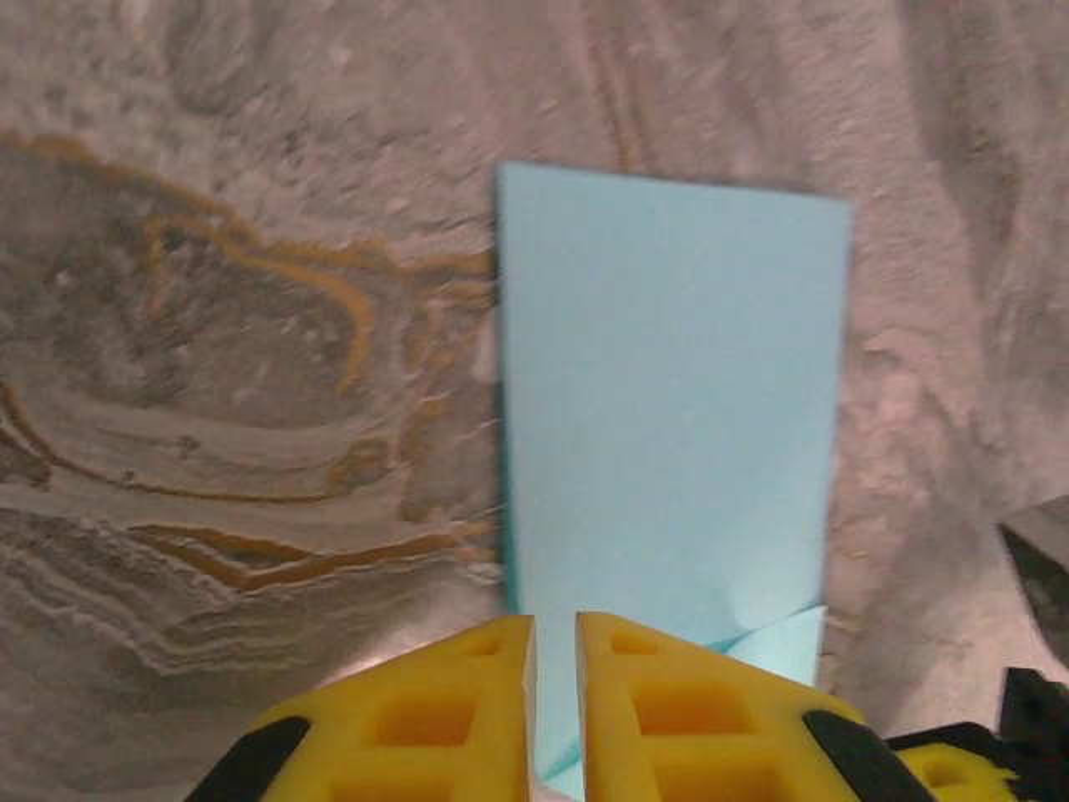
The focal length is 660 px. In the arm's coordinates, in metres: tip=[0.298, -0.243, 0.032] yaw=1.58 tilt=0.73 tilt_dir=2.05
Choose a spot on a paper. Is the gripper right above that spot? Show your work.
Paper: at (668, 385)
Going straight down, the gripper lands at: (480, 602)
Error right in the picture ≈ 0.043 m
Error up in the picture ≈ 0.033 m
Picture right, in the arm's axes = (cos(yaw), sin(yaw)) = (cos(1.58), sin(1.58)) = (-0.009, 1.000)
Picture up, in the arm's axes = (-sin(yaw), cos(yaw)) = (-1.000, -0.009)
Move = error right * picture right + error up * picture up = 0.043 * (-0.009, 1.000) + 0.033 * (-1.000, -0.009) = (-0.033, 0.043) m
New position = tip + move = (0.298, -0.243) + (-0.033, 0.043) = (0.265, -0.200) m
Distance to move = sqrt((-0.033)^2 + 0.043^2) = 0.054 m
Lined up (within 0.02 m)? 0.054 >= 0.02, so no
